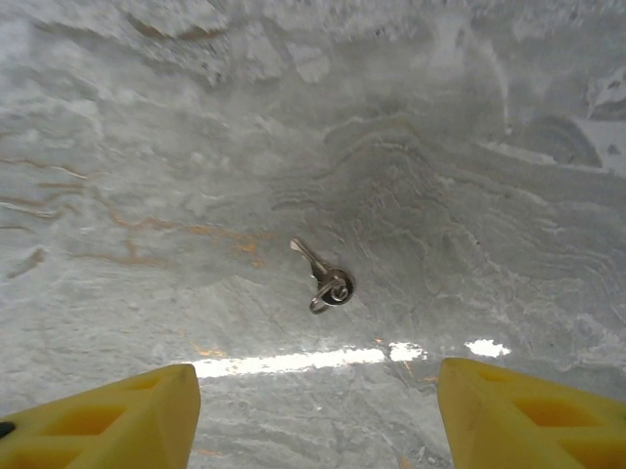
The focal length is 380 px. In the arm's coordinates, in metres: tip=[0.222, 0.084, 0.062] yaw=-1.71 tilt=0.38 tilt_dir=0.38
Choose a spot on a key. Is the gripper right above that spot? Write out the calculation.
Key: pixel (326, 278)
Going straight down, the gripper lands at: (344, 311)
Offset right in the picture ≈ -0.007 m
Offset up in the picture ≈ 0.013 m
Picture right, in the arm's axes = (cos(yaw), sin(yaw)) = (cos(-1.71), sin(-1.71)) = (-0.139, -0.990)
Picture up, in the arm's axes = (-sin(yaw), cos(yaw)) = (0.990, -0.139)
Move = offset right * picture right + offset up * picture up = -0.007 * (-0.139, -0.990) + 0.013 * (0.990, -0.139) = (0.014, 0.005) m
Target = tip + move = (0.222, 0.084) + (0.014, 0.005) = (0.236, 0.089) m
Distance to move = sqrt(0.014^2 + 0.005^2) = 0.015 m
Lined up (within 0.02 m)? 0.015 < 0.02, so yes
